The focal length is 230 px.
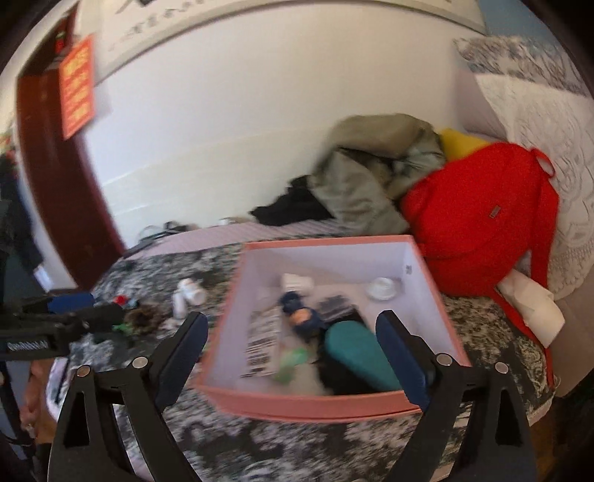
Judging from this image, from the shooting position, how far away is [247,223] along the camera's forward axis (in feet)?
2.710

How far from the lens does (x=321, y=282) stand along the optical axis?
50.4 cm

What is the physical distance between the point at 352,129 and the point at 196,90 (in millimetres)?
585

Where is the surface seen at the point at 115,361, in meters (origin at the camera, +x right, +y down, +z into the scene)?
(-0.411, 0.259, 0.364)

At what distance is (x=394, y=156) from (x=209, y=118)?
0.640m

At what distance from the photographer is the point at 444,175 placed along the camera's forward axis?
1.456 ft

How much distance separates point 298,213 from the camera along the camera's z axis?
77.0 cm

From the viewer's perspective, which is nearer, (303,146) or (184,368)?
(184,368)

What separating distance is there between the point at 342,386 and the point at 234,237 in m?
0.588

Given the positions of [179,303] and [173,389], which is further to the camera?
[179,303]

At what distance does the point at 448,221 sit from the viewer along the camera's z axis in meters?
0.421

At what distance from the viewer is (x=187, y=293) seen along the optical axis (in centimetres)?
50.0

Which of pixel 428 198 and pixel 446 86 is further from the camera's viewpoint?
pixel 446 86

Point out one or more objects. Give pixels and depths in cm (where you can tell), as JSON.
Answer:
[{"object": "printed packet", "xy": [261, 341], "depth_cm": 37.1}, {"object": "blue doll", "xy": [302, 315], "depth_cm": 39.6}, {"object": "teal case", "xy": [356, 352], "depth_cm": 29.5}, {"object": "dark red door", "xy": [48, 178]}, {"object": "white jar", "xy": [297, 282], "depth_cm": 46.7}]

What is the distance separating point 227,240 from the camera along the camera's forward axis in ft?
2.424

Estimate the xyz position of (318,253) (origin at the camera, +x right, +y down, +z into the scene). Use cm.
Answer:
(5.4, 0.6, 45.9)

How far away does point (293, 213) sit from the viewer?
2.539 ft

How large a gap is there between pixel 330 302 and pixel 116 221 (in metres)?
1.131
